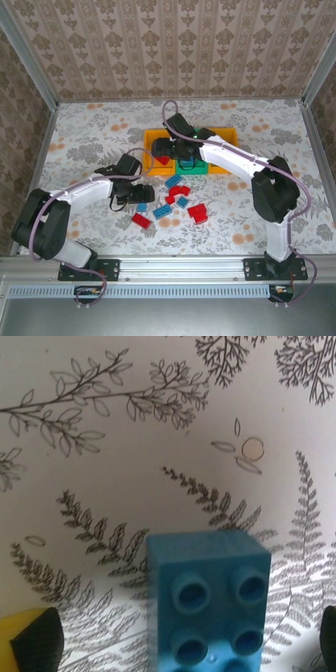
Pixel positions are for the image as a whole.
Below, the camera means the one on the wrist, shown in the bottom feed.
Robot, how far up or down in your own frame do you need to shift to line up with the blue brick at (208, 603)? I need it in millimetres. Spell it out. Answer: ten millimetres up
Which side of the fingers is the blue brick at (208, 603) on, and how far over? I need it in millimetres. Spell it out. Answer: four millimetres to the right
